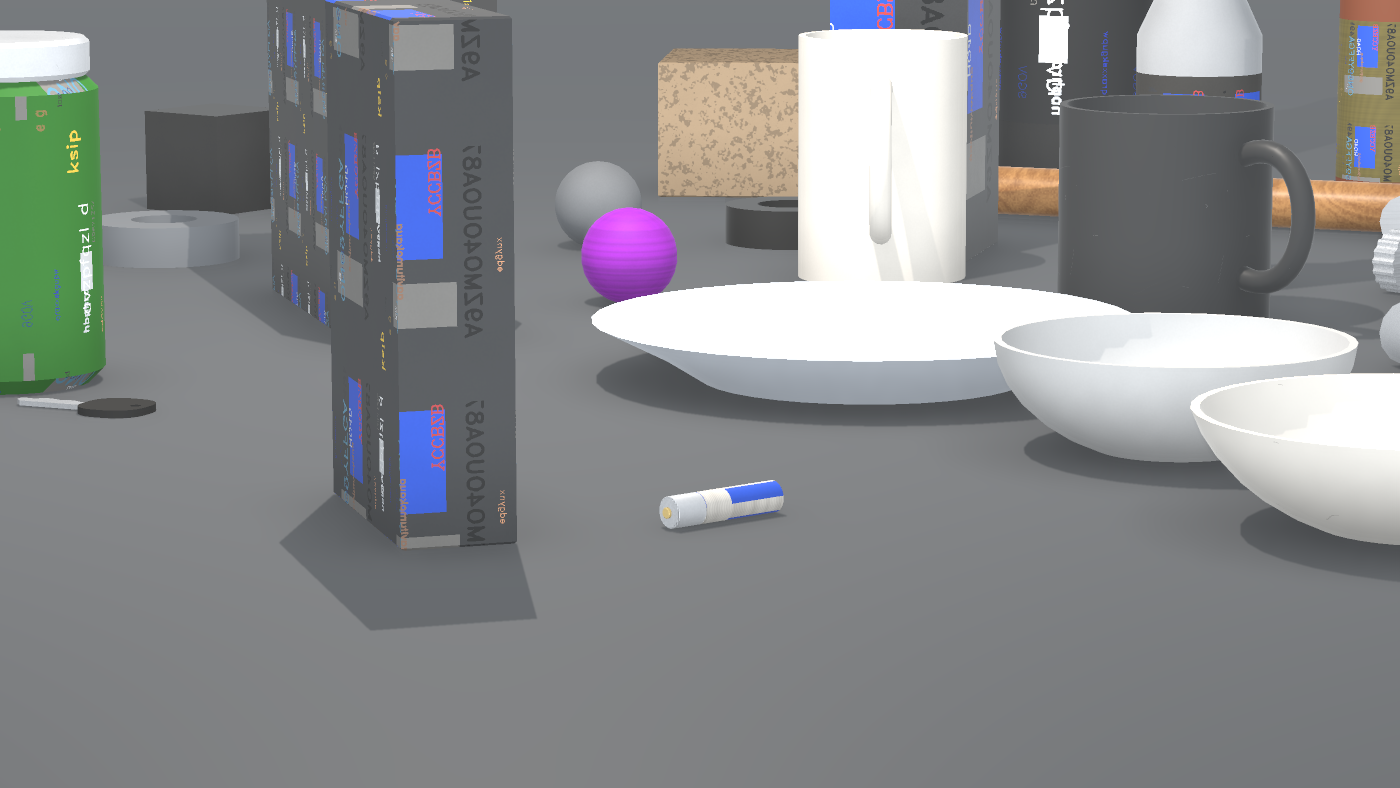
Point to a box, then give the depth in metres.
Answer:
(728,123), 2.141 metres

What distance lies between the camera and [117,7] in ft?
11.906

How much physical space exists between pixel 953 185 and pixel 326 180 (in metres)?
0.309

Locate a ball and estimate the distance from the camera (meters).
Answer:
[629,254], 1.726 meters

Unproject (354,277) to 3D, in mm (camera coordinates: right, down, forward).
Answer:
(-111, -38, 1267)

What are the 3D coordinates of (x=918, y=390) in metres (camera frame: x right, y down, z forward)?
(0.082, -0.001, 1.478)

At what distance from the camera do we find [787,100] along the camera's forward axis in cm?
213.6

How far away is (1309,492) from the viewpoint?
47.71 inches

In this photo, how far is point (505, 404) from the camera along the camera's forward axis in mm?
1226

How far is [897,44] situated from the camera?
1.782 m

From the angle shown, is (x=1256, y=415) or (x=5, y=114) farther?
(x=5, y=114)

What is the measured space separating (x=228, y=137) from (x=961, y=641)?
103.9 centimetres

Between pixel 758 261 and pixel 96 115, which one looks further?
pixel 758 261

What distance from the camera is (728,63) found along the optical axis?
2.136 m

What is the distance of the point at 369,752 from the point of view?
3.225ft

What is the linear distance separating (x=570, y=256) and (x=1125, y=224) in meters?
0.351

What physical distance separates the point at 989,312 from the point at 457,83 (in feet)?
1.506

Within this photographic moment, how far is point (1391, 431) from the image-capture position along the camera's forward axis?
131.6 cm

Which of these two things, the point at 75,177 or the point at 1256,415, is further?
the point at 75,177
